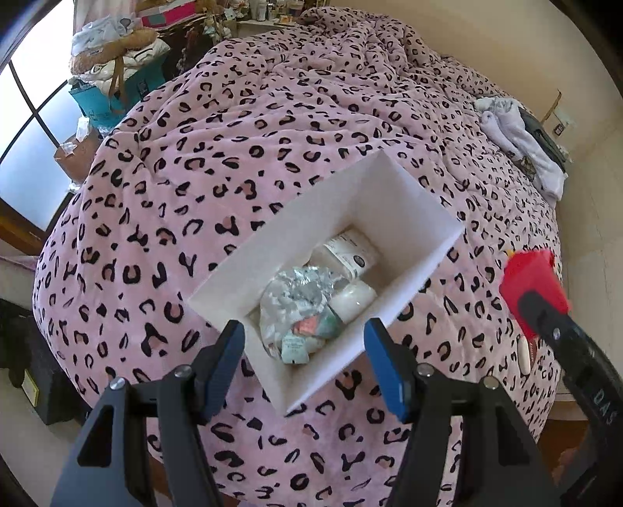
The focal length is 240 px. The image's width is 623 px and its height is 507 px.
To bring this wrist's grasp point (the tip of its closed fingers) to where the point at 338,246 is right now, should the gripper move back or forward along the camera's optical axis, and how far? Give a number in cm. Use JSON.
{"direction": "forward", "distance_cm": 15.9}

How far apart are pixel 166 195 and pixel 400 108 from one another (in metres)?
0.568

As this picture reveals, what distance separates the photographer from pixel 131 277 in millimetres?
299

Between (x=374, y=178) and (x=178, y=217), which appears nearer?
(x=374, y=178)

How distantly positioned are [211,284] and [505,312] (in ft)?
1.792

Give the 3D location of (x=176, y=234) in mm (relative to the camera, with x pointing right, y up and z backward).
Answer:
(-197, 42, -330)

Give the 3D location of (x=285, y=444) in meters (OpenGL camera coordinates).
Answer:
(-0.028, -0.263, -0.273)

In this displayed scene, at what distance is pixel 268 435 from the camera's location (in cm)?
27.7

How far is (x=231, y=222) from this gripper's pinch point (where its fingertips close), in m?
0.263

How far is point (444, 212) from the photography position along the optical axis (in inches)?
6.74

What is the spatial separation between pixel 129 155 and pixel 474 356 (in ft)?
2.538

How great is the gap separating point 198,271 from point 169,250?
0.198 ft

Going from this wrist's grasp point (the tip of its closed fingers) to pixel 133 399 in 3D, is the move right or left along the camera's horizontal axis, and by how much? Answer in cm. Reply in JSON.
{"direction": "left", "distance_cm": 6.2}

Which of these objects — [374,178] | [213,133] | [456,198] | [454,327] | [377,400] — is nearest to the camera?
[374,178]

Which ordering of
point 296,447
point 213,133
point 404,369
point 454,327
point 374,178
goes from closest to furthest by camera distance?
point 404,369 → point 374,178 → point 296,447 → point 454,327 → point 213,133

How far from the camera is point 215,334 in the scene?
0.306 metres

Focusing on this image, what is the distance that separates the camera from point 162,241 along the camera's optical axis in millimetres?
324

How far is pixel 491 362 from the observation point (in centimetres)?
33.3

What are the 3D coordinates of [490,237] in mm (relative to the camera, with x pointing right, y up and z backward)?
(428, 56, -432)

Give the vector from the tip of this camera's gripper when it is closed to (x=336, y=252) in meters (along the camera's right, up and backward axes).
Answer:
(0.038, 0.046, -0.156)

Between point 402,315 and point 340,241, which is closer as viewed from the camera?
point 340,241

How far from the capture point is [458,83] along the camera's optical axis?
66.2 centimetres

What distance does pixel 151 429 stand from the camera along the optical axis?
9.16 inches

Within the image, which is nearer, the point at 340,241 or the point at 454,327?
the point at 340,241

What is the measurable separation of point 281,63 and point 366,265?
2.228ft

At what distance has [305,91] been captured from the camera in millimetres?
505

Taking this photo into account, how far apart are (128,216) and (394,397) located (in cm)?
43.5
